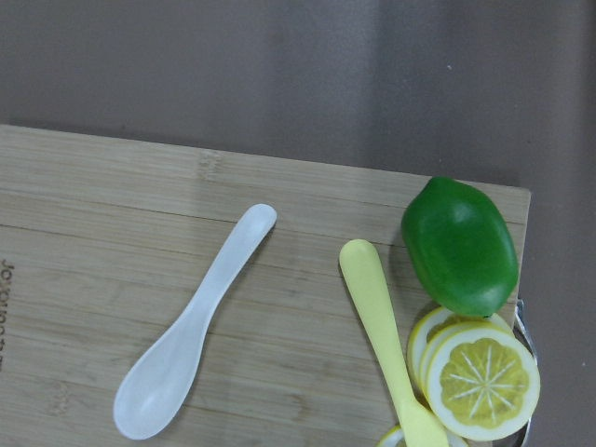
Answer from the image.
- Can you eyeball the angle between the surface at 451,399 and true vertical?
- 90 deg.
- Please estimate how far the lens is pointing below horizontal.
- 84 deg.
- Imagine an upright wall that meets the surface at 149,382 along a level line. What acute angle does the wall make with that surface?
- 78 deg.
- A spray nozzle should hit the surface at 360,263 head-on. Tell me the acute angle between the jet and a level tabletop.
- 86 deg.
